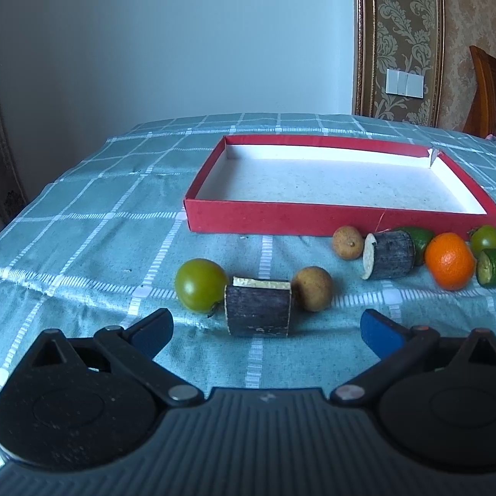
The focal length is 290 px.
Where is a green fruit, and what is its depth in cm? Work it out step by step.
Location: (200, 281)
Edges: (193, 311), (206, 259)
Span in pixels = sqrt((206 - 193)^2 + (311 - 259)^2) = 54 px
True span ≈ 3.3 cm
Depth = focal length * true span / span in pixels = 290 * 3.3 / 54 = 17.7 cm
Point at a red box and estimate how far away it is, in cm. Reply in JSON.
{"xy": [295, 185], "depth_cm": 31.7}
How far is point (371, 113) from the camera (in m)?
0.854
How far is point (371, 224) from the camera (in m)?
0.226
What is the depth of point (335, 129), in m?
0.526
